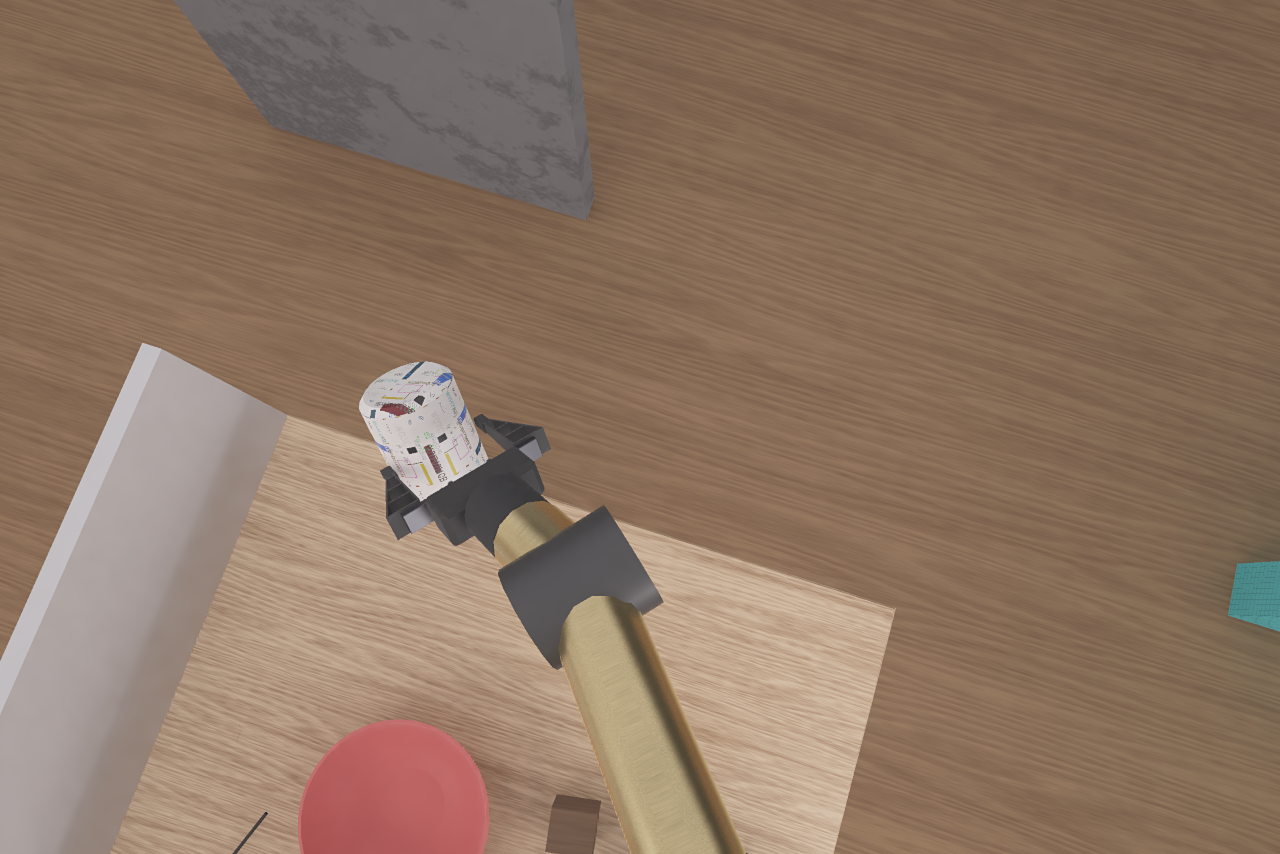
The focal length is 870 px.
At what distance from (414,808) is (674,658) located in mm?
310

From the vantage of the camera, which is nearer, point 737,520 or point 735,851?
point 735,851

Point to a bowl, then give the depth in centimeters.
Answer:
(394, 795), 90.3 centimeters

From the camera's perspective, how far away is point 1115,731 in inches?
71.23

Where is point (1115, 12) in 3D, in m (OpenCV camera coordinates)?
(1.172, -1.021, 2.138)

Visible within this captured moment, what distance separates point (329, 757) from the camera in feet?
2.83

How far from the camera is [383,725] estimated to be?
34.35 inches

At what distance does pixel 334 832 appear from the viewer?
2.882 ft

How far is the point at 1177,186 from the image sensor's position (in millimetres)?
2048

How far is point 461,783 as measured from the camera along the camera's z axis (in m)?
0.90

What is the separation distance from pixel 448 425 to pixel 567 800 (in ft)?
1.41

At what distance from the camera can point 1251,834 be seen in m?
1.77

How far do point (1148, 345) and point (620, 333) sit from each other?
1.20 metres

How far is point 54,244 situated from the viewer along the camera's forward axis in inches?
79.21

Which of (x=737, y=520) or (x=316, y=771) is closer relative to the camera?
(x=316, y=771)

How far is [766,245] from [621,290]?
0.35 m

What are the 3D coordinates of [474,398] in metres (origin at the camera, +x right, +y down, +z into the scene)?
(-0.371, -0.064, 1.944)

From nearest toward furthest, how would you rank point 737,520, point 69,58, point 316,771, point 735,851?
1. point 735,851
2. point 316,771
3. point 737,520
4. point 69,58
